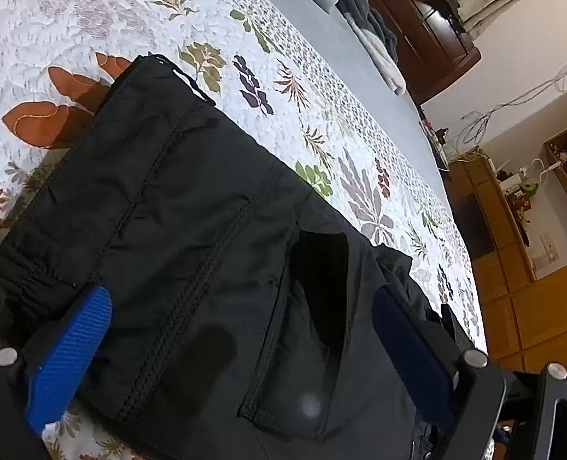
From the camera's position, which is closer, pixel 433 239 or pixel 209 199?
pixel 209 199

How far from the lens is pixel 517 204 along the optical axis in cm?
237.6

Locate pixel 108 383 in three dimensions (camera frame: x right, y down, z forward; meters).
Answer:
(-0.064, 0.060, 0.105)

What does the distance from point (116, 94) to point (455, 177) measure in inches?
107.31

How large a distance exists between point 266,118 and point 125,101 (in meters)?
0.23

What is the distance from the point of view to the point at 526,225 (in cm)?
230.0

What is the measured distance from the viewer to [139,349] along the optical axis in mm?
114

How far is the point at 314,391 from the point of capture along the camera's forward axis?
172mm

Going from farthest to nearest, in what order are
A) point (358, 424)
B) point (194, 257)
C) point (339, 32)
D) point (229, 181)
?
1. point (339, 32)
2. point (358, 424)
3. point (229, 181)
4. point (194, 257)

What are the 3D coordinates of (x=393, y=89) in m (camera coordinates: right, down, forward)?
(0.474, -0.571, 1.260)

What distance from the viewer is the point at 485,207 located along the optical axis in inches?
82.75

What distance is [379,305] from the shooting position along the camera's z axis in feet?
0.36

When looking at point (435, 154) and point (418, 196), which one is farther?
point (435, 154)

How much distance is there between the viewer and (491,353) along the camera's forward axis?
1606mm

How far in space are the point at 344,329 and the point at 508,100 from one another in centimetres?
267.7

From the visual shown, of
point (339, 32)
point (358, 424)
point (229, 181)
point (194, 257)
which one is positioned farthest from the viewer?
point (339, 32)

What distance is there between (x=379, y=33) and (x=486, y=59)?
44.37 inches

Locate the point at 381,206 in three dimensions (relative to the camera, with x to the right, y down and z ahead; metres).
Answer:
(0.173, -0.039, 0.572)

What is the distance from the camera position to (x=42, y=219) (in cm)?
9.4

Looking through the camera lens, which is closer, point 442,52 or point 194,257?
point 194,257

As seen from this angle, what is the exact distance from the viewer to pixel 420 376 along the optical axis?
82 mm

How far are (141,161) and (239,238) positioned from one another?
0.195ft

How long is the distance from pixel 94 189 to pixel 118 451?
0.11m
